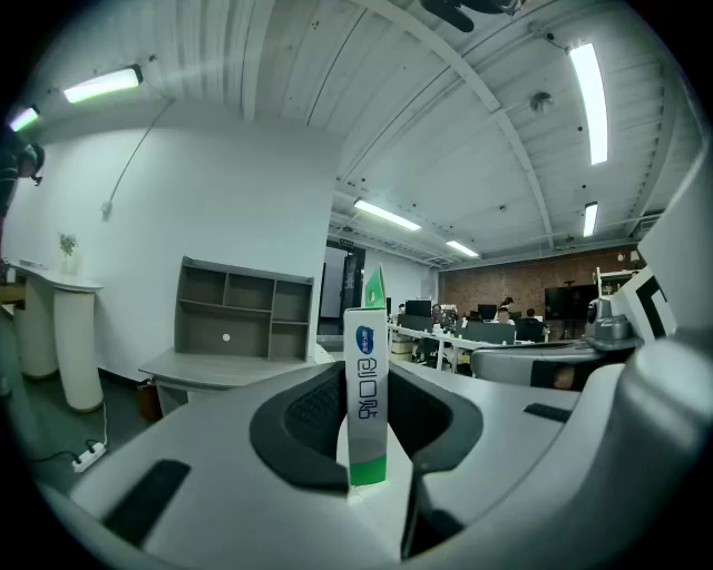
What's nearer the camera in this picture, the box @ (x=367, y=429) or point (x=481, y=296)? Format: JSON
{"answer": "box @ (x=367, y=429)"}

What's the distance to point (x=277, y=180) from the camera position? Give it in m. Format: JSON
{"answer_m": 1.156}

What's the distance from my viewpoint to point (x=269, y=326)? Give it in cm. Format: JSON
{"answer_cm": 109.4}

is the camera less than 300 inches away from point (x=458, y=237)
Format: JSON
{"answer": true}

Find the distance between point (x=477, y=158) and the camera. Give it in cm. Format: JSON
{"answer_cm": 144.4}

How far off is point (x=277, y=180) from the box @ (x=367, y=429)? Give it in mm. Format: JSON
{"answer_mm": 1538}

